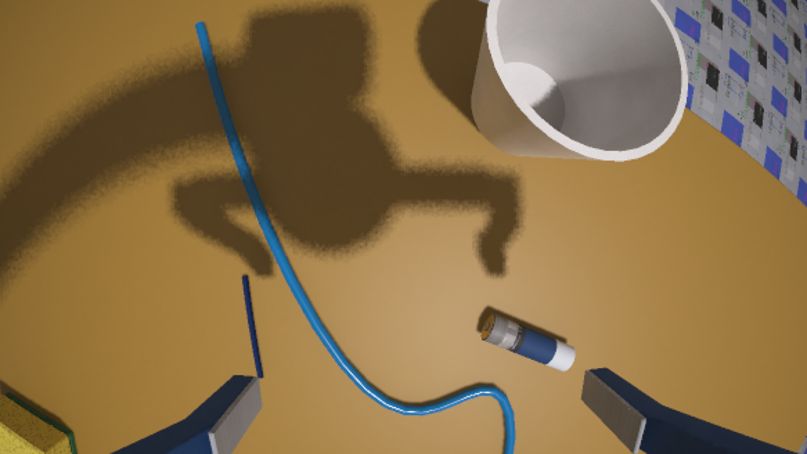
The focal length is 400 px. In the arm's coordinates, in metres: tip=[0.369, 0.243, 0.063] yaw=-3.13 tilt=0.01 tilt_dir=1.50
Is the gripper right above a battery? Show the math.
Battery: at (528, 342)
Where the gripper would land: (413, 319)
Error right in the picture ~ 0.056 m
Error up in the picture ~ -0.010 m
Picture right, in the arm's axes = (cos(yaw), sin(yaw)) = (cos(-3.13), sin(-3.13)) = (-1.000, -0.012)
Picture up, in the arm's axes = (-sin(yaw), cos(yaw)) = (0.012, -1.000)
Move = error right * picture right + error up * picture up = 0.056 * (-1.000, -0.012) + (-0.010) * (0.012, -1.000) = (-0.056, 0.009) m
Goal = tip + move = (0.369, 0.243) + (-0.056, 0.009) = (0.313, 0.252) m
Distance to move = sqrt((-0.056)**2 + 0.009**2) = 0.057 m
Lined up (within 0.02 m)? 0.057 >= 0.02, so no
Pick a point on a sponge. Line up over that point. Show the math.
Sponge: at (28, 440)
Where the gripper would land: (413, 319)
Error right in the picture ~ -0.271 m
Error up in the picture ~ -0.097 m
Picture right, in the arm's axes = (cos(yaw), sin(yaw)) = (cos(-3.13), sin(-3.13)) = (-1.000, -0.012)
Picture up, in the arm's axes = (-sin(yaw), cos(yaw)) = (0.012, -1.000)
Move = error right * picture right + error up * picture up = -0.271 * (-1.000, -0.012) + (-0.097) * (0.012, -1.000) = (0.270, 0.100) m
Goal = tip + move = (0.369, 0.243) + (0.270, 0.100) = (0.639, 0.343) m
Distance to move = sqrt(0.270**2 + 0.100**2) = 0.288 m
Lined up to begin with (within 0.02 m)? 0.288 >= 0.02, so no
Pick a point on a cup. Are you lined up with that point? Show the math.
Cup: at (577, 62)
Where the gripper would land: (413, 319)
Error right in the picture ~ 0.074 m
Error up in the picture ~ 0.123 m
Picture right, in the arm's axes = (cos(yaw), sin(yaw)) = (cos(-3.13), sin(-3.13)) = (-1.000, -0.012)
Picture up, in the arm's axes = (-sin(yaw), cos(yaw)) = (0.012, -1.000)
Move = error right * picture right + error up * picture up = 0.074 * (-1.000, -0.012) + 0.123 * (0.012, -1.000) = (-0.073, -0.124) m
Goal = tip + move = (0.369, 0.243) + (-0.073, -0.124) = (0.296, 0.119) m
Distance to move = sqrt((-0.073)**2 + (-0.124)**2) = 0.144 m
Lined up (within 0.02 m)? 0.144 >= 0.02, so no
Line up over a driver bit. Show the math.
Driver bit: at (252, 327)
Where the gripper would land: (413, 319)
Error right in the picture ~ -0.083 m
Error up in the picture ~ -0.005 m
Picture right, in the arm's axes = (cos(yaw), sin(yaw)) = (cos(-3.13), sin(-3.13)) = (-1.000, -0.012)
Picture up, in the arm's axes = (-sin(yaw), cos(yaw)) = (0.012, -1.000)
Move = error right * picture right + error up * picture up = -0.083 * (-1.000, -0.012) + (-0.005) * (0.012, -1.000) = (0.083, 0.006) m
Goal = tip + move = (0.369, 0.243) + (0.083, 0.006) = (0.452, 0.249) m
Distance to move = sqrt(0.083**2 + 0.006**2) = 0.083 m
Lined up to begin with (within 0.02 m)? 0.083 >= 0.02, so no
